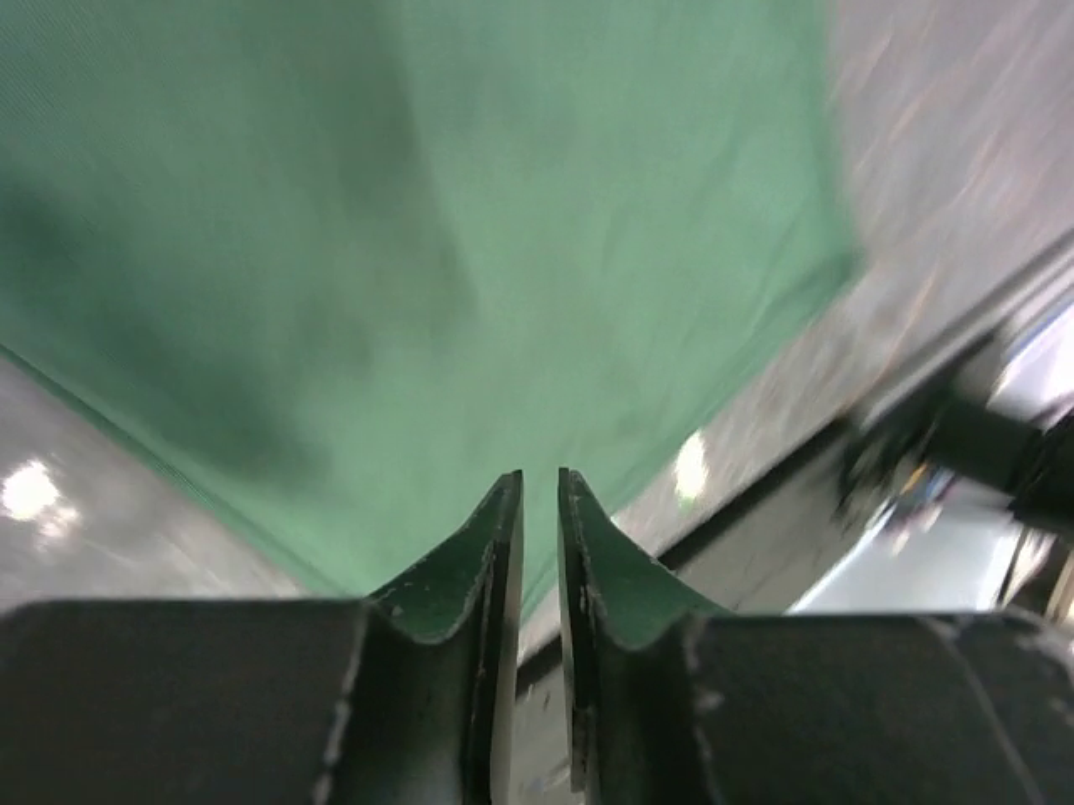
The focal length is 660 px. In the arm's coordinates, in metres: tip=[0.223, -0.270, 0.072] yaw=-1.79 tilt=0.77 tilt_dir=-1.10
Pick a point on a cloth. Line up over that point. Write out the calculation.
Cloth: at (363, 259)
Going straight down, the gripper lands at: (417, 402)
Error right in the image ≈ -0.013 m
Error up in the image ≈ 0.043 m
Image right, in the arm's axes = (cos(yaw), sin(yaw)) = (cos(-1.79), sin(-1.79)) = (-0.217, -0.976)
Image up, in the arm's axes = (-sin(yaw), cos(yaw)) = (0.976, -0.217)
Move = error right · image right + error up · image up = -0.013 · (-0.217, -0.976) + 0.043 · (0.976, -0.217) = (0.045, 0.003) m
New position = tip + move = (0.223, -0.270) + (0.045, 0.003) = (0.268, -0.267) m
Distance to move = √(0.045² + 0.003²) = 0.045 m
Lined up before the move (within 0.02 m)? 0.045 ≥ 0.02, so no
